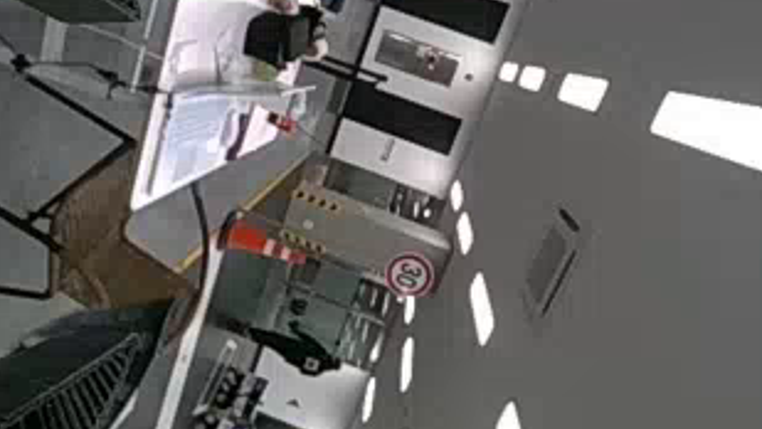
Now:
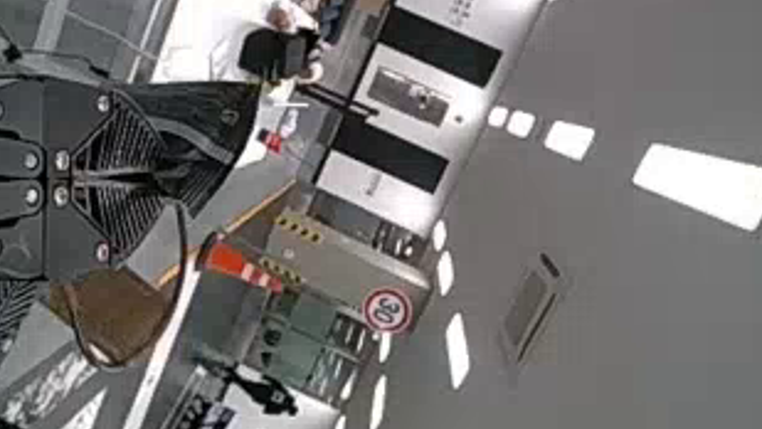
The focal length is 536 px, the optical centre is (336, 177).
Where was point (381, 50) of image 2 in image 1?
[385, 13]
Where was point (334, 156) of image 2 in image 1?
[345, 124]
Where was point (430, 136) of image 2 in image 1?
[441, 97]
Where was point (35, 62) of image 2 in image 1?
[45, 71]
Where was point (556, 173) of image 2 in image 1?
[569, 127]
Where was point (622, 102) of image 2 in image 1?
[635, 49]
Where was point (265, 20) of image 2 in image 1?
[266, 4]
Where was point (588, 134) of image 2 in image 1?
[601, 84]
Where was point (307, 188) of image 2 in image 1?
[321, 159]
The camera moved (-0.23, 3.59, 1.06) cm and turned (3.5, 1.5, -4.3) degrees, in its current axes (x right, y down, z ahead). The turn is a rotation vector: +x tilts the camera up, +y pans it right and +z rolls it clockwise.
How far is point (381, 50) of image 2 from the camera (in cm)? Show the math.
Same point in image 1: (385, 13)
Lens distortion: small
Without the rotation = (385, 13) rotated by (-3.5, -1.5, 4.3) degrees = (381, 52)
Shift in y = 52 − 50 = 2 px, too small to triangulate
Depth by eye ≈ 924.2 cm
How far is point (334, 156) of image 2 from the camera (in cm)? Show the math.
Same point in image 1: (345, 124)
Lens distortion: small
Without the rotation = (345, 124) rotated by (-3.5, -1.5, 4.3) degrees = (334, 157)
Shift in y = 157 − 156 = 1 px, too small to triangulate
Depth by eye ≈ 962.2 cm
